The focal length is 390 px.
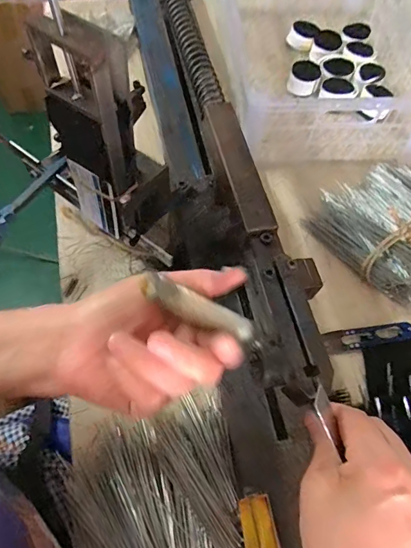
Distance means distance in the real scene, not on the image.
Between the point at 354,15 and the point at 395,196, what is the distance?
0.42 m

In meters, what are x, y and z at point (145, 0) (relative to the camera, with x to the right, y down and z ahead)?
(-0.102, -0.453, 0.685)

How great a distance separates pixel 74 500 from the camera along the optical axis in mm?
358

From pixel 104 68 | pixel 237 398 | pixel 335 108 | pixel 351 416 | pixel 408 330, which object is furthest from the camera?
pixel 335 108

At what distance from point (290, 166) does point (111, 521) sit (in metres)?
0.50

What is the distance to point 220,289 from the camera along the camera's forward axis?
26.1 centimetres

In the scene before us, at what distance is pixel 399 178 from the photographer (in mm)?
548

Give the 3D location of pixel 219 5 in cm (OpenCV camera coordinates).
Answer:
(2.2, -45.7, 70.5)

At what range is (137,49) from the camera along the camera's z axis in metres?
0.69

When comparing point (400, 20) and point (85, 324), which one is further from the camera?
point (400, 20)

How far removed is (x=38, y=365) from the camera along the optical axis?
24.5cm

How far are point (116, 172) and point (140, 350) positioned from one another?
0.20 meters

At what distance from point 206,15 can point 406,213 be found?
50.6 cm

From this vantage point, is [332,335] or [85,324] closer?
[85,324]

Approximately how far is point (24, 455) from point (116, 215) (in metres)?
0.27

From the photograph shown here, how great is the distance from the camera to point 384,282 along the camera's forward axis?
18.86 inches

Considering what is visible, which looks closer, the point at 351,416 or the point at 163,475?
the point at 351,416

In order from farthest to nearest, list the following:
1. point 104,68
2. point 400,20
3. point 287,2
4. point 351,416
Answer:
point 287,2, point 400,20, point 104,68, point 351,416

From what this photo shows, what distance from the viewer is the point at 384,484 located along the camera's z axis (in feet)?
0.65

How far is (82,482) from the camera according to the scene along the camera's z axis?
1.203 feet

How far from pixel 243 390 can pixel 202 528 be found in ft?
0.42

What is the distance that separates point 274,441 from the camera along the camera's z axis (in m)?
0.37

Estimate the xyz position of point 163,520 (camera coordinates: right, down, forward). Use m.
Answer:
(-0.036, 0.210, 0.322)
